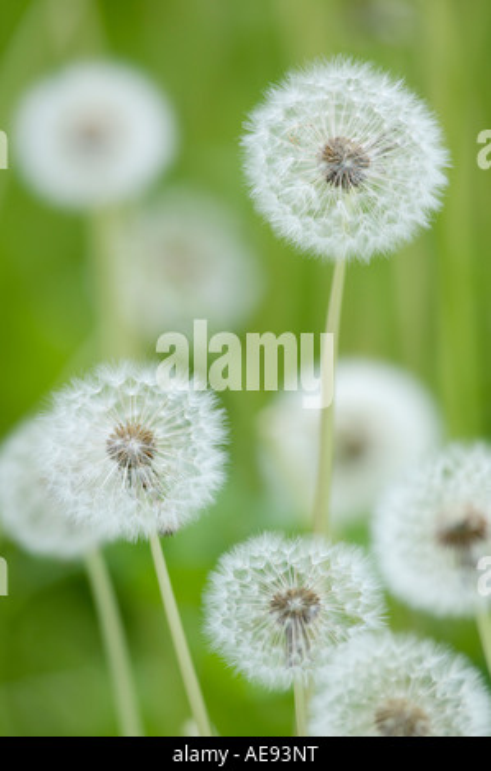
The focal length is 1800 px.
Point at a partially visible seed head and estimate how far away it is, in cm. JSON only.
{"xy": [288, 606], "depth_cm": 38.3}
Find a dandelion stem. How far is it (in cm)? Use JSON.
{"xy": [327, 410], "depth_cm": 39.4}
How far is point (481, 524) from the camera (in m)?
0.426
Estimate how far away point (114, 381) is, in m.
0.407
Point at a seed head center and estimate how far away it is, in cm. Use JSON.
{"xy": [344, 163], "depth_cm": 39.7}
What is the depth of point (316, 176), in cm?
40.4
